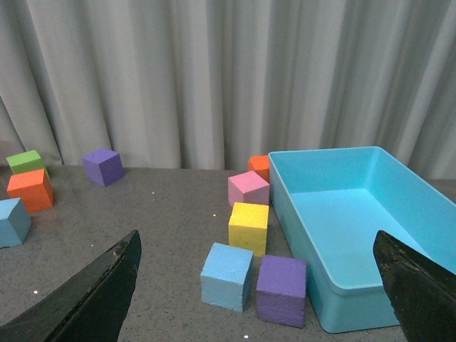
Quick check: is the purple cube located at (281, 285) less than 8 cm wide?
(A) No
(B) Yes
B
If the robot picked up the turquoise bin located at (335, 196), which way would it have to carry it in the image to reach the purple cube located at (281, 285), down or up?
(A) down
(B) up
A
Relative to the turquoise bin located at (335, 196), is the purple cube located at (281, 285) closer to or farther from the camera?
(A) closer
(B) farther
A
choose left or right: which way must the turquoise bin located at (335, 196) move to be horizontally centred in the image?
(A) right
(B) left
B
